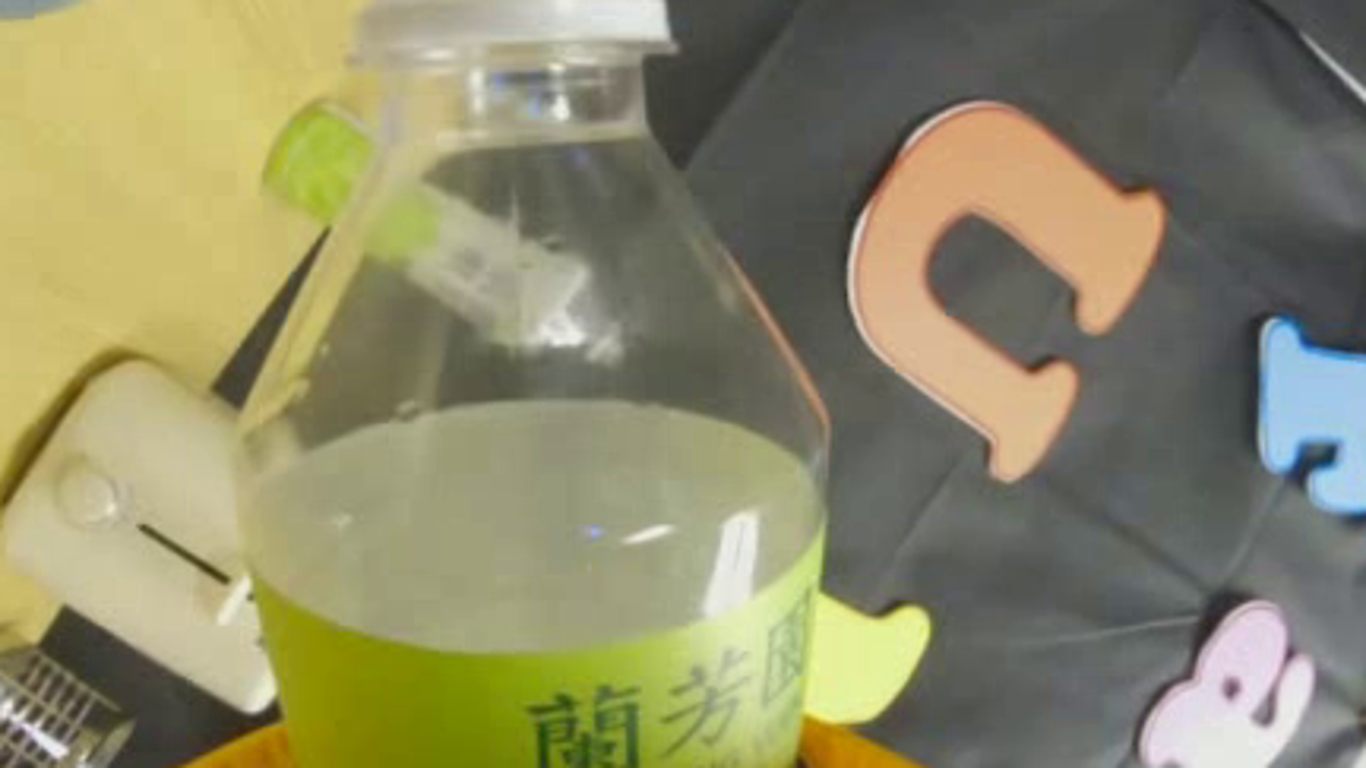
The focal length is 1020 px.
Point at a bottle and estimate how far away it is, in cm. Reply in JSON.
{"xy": [532, 466], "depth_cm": 9.1}
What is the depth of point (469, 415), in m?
0.09
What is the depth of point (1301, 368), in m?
0.85
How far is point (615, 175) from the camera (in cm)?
10.1
